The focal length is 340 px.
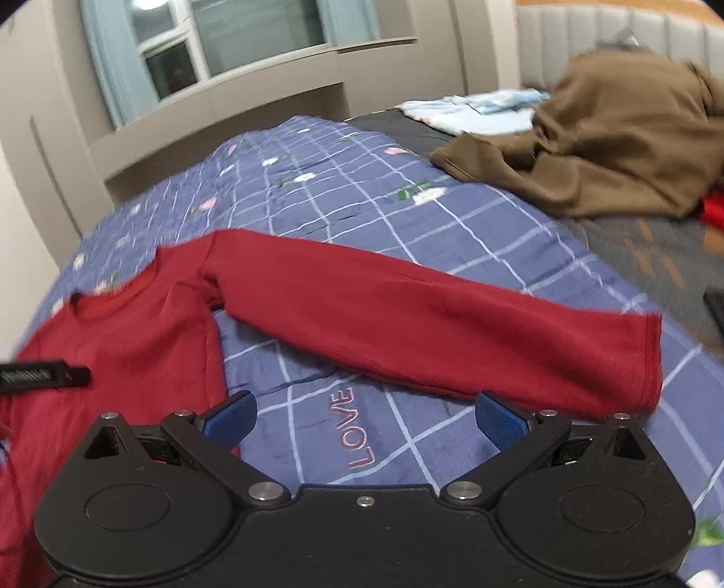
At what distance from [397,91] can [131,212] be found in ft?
4.856

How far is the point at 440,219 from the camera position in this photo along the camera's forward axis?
1.185 ft

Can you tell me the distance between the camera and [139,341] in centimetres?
28.9

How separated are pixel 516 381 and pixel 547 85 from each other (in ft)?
5.203

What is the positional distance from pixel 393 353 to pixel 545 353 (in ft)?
0.318

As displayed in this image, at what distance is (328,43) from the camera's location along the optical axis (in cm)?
165.3

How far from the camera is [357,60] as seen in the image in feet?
4.640

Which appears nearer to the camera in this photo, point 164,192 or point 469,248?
point 469,248

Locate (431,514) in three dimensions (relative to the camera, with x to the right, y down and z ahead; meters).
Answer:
(0.011, 0.035, 0.050)

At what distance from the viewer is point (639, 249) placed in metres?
0.307

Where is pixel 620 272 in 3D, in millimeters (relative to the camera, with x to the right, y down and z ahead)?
(274, -42, 288)

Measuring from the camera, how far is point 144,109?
1.446m

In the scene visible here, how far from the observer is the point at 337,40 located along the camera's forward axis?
1.628 metres

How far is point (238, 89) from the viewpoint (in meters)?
1.314

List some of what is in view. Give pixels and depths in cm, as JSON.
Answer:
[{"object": "sleeve", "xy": [430, 326], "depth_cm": 23.4}, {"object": "cuff", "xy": [647, 362], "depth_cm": 14.2}]

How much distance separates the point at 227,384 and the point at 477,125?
84.8cm

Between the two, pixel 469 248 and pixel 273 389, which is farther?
pixel 469 248

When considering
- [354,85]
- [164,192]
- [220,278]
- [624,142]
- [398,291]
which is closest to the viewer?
[398,291]
